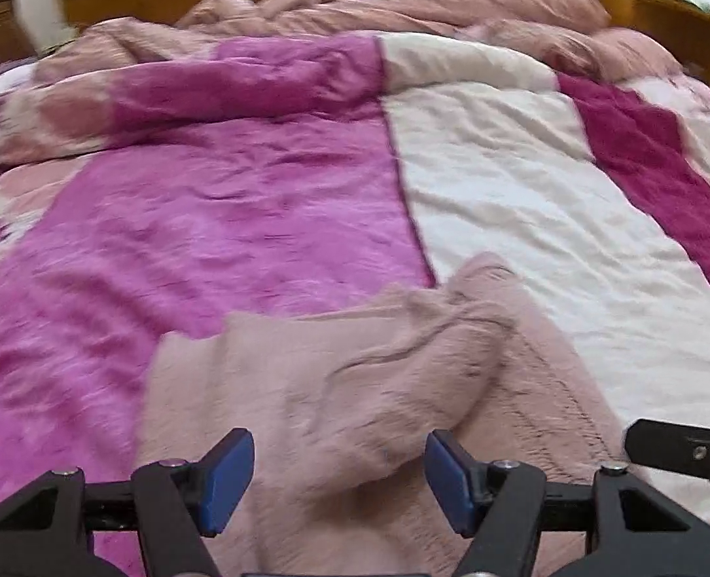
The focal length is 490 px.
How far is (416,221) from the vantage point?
45.1cm

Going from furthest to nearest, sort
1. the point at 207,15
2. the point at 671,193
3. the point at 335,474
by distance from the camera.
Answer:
the point at 207,15
the point at 671,193
the point at 335,474

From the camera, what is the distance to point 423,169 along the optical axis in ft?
1.737

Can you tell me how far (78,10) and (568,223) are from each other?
7.803 ft

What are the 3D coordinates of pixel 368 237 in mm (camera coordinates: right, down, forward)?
(12, -45, 428)

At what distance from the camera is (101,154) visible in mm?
596

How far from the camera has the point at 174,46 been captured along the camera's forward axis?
773mm

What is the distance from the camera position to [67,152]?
0.593 m

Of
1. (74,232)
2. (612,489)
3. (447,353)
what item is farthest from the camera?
(74,232)

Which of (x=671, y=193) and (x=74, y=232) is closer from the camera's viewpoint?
(x=74, y=232)

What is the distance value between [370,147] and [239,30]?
2.028 ft

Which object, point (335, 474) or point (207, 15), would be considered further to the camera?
point (207, 15)

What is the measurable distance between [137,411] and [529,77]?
2.255ft

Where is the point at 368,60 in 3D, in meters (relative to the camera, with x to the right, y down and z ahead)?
(0.022, -0.327, 0.650)

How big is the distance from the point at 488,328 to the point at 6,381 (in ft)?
1.041

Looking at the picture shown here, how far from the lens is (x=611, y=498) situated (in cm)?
7.7

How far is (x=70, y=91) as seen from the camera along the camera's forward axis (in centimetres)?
57.4

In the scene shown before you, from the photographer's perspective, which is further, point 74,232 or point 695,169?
point 695,169

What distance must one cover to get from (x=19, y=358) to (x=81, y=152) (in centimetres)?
41.8

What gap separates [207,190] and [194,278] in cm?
16.4

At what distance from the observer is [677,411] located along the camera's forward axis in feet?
0.877

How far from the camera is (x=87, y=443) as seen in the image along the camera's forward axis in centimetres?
24.7

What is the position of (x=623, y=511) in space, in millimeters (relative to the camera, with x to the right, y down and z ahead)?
(54, 43, 79)
